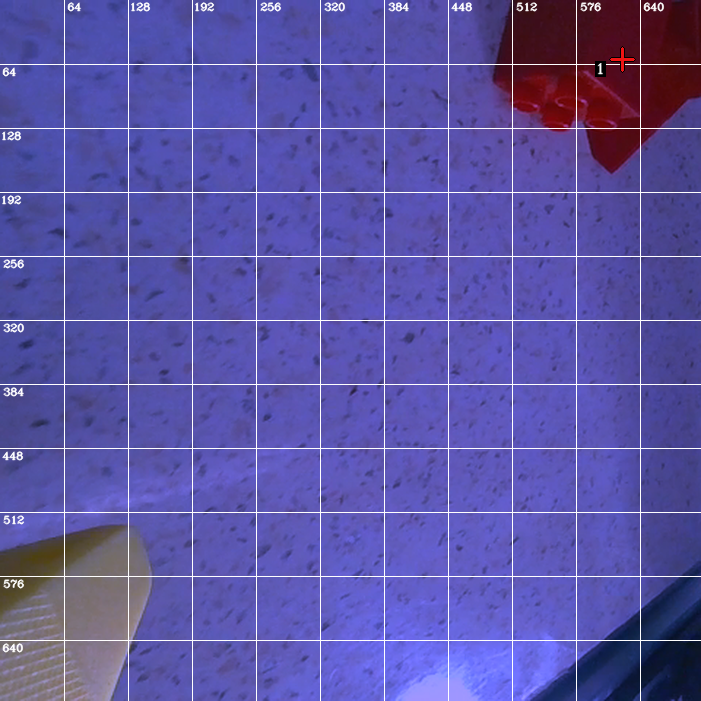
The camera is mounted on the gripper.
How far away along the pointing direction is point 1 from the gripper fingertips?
About 10.5 cm.
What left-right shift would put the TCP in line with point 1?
Estimate: 5.2 cm right.
